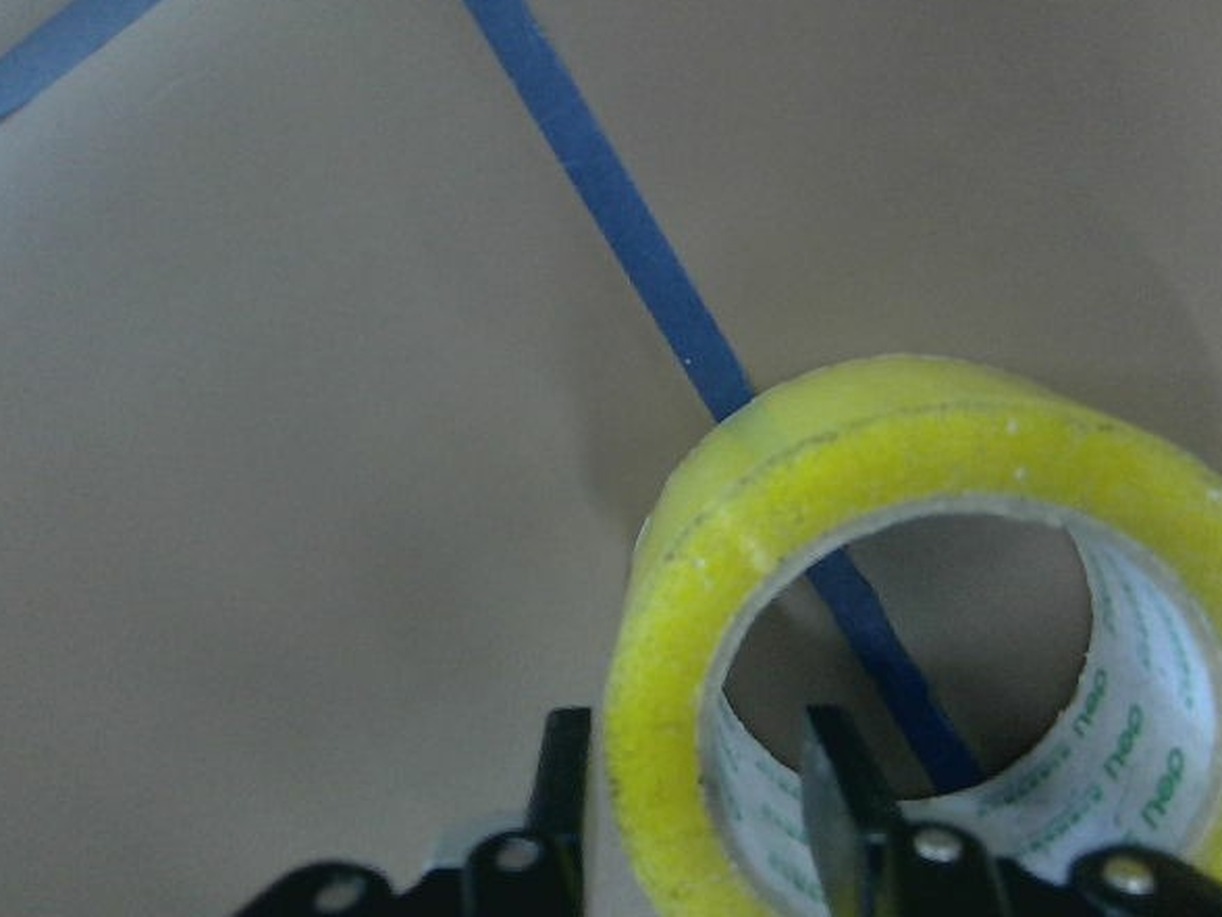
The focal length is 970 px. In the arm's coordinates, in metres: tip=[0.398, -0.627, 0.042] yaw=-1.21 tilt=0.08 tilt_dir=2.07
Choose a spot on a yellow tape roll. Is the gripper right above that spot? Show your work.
Yellow tape roll: pixel (1164, 751)
Going straight down, the gripper lands at: (697, 768)
Error right in the image ≈ 0.078 m
Error up in the image ≈ -0.001 m
Image right, in the arm's axes = (cos(yaw), sin(yaw)) = (cos(-1.21), sin(-1.21)) = (0.353, -0.936)
Image up, in the arm's axes = (-sin(yaw), cos(yaw)) = (0.936, 0.353)
Move = error right × image right + error up × image up = 0.078 × (0.353, -0.936) + (-0.001) × (0.936, 0.353) = (0.027, -0.073) m
Goal = tip + move = (0.398, -0.627) + (0.027, -0.073) = (0.425, -0.700) m
Distance to move = √(0.027² + (-0.073)²) = 0.078 m
Lined up (within 0.02 m)? 0.078 ≥ 0.02, so no
